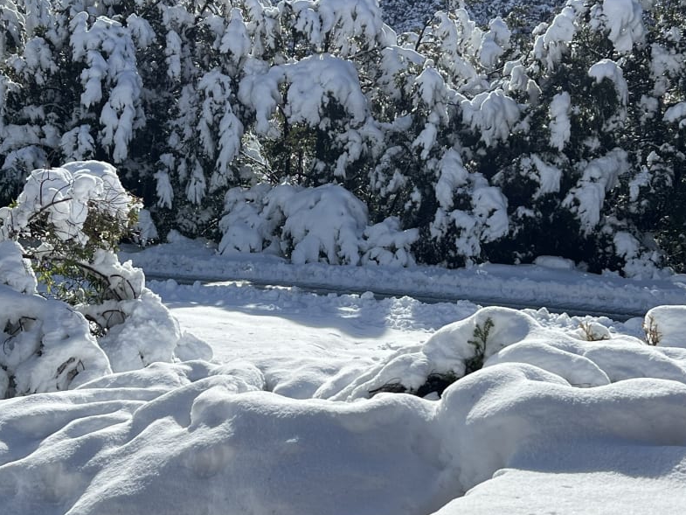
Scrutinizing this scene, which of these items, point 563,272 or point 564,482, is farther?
point 563,272

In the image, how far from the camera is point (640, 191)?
15316 millimetres

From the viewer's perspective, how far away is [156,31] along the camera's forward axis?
751 inches

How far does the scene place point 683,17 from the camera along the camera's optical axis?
16850 millimetres

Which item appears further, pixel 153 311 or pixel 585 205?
pixel 585 205

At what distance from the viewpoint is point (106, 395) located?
486cm

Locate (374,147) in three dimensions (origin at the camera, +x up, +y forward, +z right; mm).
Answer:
(2272, 16877, 650)

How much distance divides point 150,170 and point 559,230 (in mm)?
8793

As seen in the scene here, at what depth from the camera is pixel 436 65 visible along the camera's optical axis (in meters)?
18.9

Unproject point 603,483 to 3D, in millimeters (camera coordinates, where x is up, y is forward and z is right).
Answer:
(-812, 2923, 935)

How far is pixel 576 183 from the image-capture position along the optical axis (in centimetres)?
1552

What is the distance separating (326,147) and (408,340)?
26.1ft

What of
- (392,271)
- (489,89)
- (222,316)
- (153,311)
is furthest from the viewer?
(489,89)

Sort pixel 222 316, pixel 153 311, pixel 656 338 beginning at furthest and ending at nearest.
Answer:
1. pixel 222 316
2. pixel 153 311
3. pixel 656 338

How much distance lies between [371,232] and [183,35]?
6.94m

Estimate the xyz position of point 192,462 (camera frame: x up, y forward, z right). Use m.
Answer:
(-0.88, 3.48, -0.64)

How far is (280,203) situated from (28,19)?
937 centimetres

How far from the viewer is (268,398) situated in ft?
12.3

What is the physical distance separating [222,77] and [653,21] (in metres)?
9.08

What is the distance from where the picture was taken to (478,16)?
43.1 m

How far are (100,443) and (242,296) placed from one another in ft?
28.6

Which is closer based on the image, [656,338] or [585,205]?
[656,338]

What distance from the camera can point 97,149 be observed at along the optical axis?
1778 centimetres
